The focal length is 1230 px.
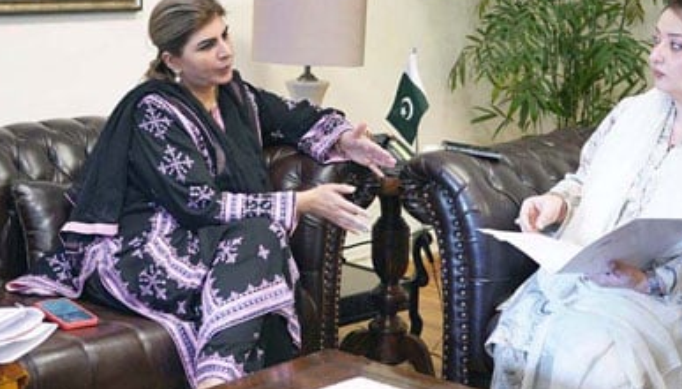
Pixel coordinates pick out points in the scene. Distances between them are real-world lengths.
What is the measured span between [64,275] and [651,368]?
1.39 m

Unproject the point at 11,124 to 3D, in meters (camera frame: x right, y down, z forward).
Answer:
(-0.99, -0.21, 3.64)

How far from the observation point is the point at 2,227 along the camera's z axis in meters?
3.10

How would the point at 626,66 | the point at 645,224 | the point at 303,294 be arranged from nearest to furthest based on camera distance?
the point at 645,224 < the point at 303,294 < the point at 626,66

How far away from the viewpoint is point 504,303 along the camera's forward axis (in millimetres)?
2995

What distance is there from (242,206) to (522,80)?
256 centimetres

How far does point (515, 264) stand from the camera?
304 centimetres

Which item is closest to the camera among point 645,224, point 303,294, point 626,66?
point 645,224

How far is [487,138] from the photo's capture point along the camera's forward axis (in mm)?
5901

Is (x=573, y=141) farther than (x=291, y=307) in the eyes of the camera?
Yes

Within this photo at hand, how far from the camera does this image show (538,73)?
5251mm

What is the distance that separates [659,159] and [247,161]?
1.01 m

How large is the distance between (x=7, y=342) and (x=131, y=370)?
0.54 meters

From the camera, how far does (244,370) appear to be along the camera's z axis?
284 centimetres

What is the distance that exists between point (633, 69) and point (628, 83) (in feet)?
1.50

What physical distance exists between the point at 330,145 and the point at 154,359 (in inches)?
34.1

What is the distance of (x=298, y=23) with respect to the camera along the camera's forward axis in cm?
407

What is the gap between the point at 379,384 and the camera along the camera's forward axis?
2.11 meters

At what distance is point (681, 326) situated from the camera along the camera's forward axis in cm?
276

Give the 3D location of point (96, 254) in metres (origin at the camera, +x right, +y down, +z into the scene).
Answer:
(-0.60, 0.15, 2.98)

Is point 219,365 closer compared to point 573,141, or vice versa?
point 219,365

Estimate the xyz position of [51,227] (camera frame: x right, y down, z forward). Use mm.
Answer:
(-722, 85, 3047)
